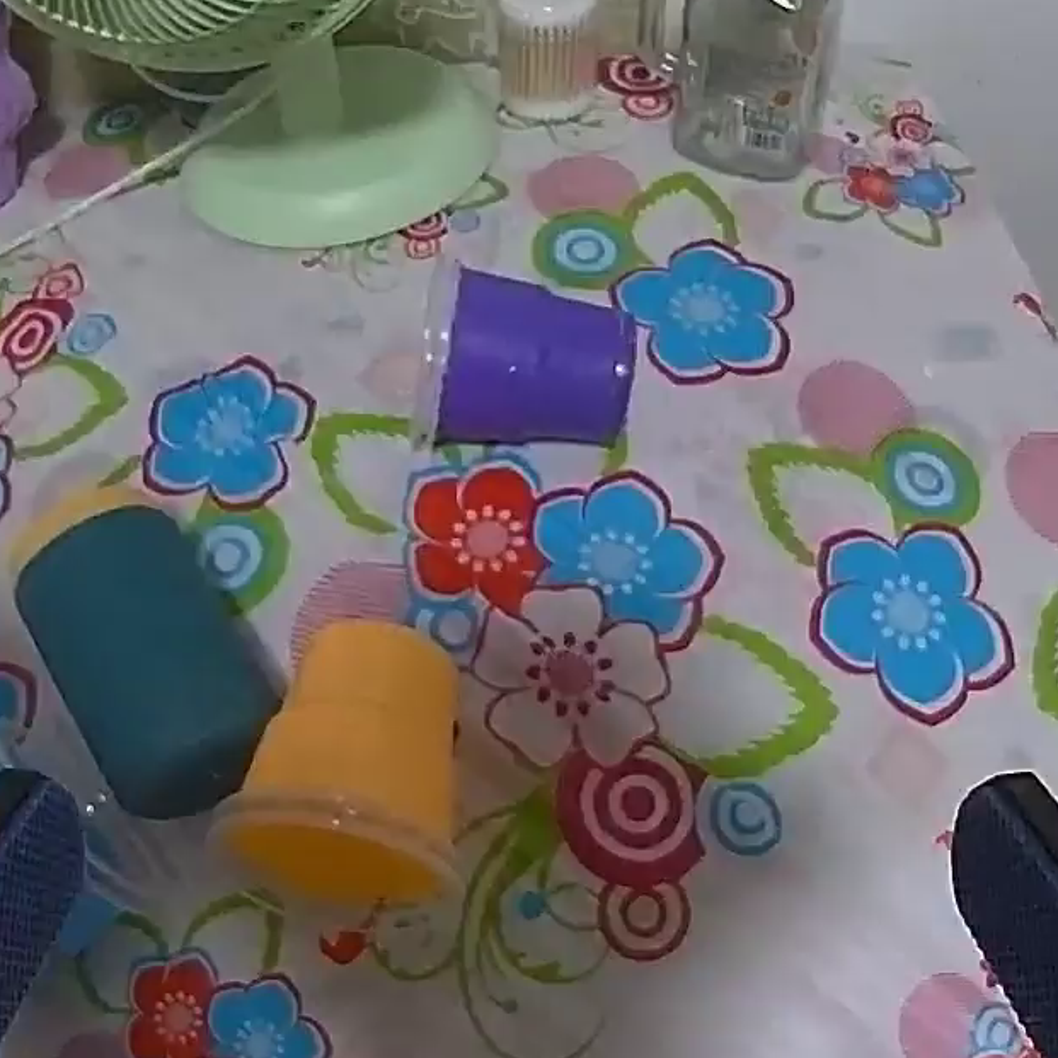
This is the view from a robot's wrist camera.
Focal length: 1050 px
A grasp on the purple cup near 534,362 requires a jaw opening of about 7.1 cm.
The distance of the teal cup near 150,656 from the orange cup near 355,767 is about 8.6 cm.
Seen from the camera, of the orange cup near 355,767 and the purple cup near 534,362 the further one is the purple cup.
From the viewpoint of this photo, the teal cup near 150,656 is 32.0 cm away.
